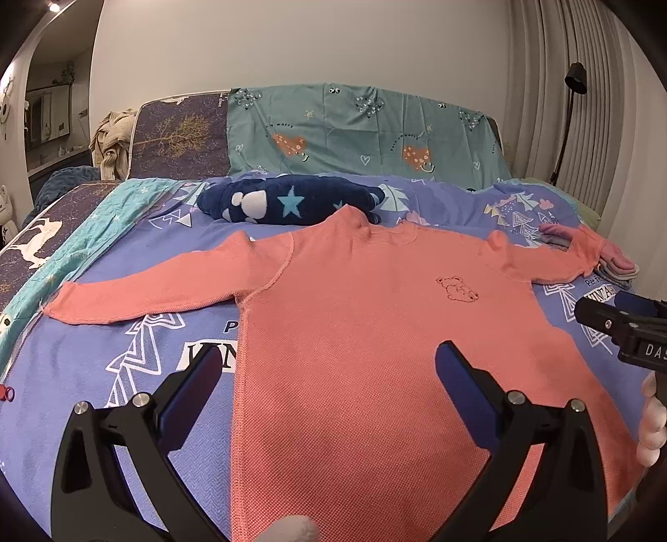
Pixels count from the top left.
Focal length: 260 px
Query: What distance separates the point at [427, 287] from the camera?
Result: 30.4 centimeters
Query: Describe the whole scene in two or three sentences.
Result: A salmon-pink long-sleeved top is spread out on a blue patterned sheet, with a rolled navy star-print fabric item behind it and a small folded stack at the right. Black gripper jaws stick up from the bottom edge, and part of another black device shows at the right. Behind are a teal printed cloth, a pale wall, grey curtains and a black lamp.
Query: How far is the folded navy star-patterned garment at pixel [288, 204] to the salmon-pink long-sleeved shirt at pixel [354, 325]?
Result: 29.2 centimeters
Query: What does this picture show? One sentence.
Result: A gripper's view of a long-sleeved top laid flat on a patterned bed sheet, with other fabric items around it.
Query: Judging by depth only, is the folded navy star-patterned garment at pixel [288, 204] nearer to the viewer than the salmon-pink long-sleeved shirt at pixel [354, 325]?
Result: No
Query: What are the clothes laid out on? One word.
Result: Bed
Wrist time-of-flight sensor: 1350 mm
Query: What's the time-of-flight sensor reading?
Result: 1350 mm
